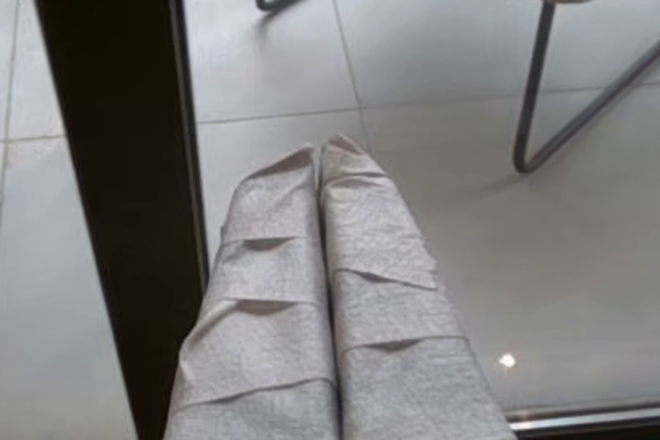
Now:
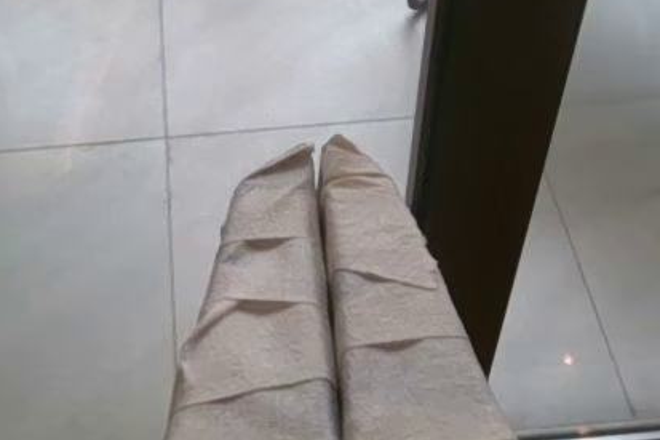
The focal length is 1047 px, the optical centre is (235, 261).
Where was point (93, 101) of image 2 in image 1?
out of view
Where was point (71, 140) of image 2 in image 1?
out of view
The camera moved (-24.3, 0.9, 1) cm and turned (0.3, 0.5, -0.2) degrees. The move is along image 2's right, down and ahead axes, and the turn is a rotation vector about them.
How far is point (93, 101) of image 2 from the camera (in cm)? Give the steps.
Same point in image 1: out of view, so can't triangulate
Estimated depth ≈ 150.4 cm
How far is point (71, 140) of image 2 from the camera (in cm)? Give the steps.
Same point in image 1: out of view, so can't triangulate
Estimated depth ≈ 145.7 cm
